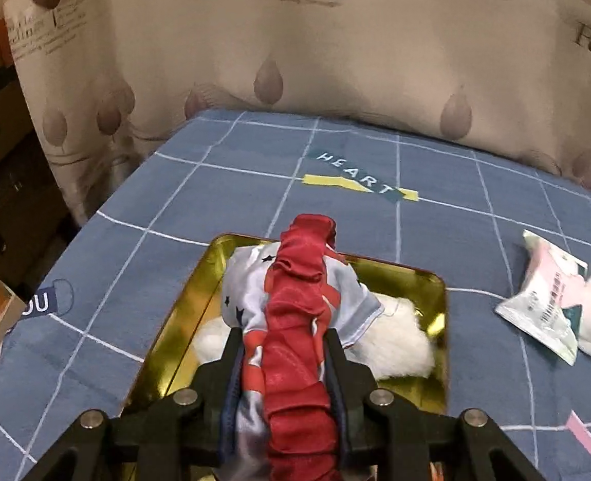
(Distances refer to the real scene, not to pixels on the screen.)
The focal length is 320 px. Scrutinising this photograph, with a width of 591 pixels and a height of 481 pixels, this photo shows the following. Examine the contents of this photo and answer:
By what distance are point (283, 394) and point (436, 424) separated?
0.149 feet

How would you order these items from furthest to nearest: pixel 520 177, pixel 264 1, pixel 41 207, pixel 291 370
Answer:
1. pixel 41 207
2. pixel 520 177
3. pixel 264 1
4. pixel 291 370

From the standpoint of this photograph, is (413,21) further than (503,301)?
Yes

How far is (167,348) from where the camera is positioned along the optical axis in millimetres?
182

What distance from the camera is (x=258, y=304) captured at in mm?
114

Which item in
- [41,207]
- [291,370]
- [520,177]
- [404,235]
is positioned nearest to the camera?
[291,370]

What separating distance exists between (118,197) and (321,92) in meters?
0.314

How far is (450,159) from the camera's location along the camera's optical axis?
40.4cm

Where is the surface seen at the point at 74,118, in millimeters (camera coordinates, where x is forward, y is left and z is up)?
(454, 412, 235)

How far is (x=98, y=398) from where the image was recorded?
7.16 inches

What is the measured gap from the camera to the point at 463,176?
378 mm

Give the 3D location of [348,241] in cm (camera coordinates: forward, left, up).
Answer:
(29.6, -5.0, -0.1)

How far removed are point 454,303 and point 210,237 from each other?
0.765ft

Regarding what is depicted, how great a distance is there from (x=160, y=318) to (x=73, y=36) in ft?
1.716

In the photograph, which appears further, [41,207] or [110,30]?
[41,207]

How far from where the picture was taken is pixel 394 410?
0.071 meters

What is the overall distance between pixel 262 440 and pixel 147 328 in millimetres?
186

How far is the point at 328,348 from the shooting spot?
101 millimetres

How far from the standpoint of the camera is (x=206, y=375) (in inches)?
3.46

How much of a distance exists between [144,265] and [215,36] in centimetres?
35.8

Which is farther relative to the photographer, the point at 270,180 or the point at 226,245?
the point at 270,180

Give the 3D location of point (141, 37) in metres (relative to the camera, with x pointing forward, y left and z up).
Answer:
(0.376, 0.236, 0.322)

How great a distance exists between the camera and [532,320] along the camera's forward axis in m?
0.209
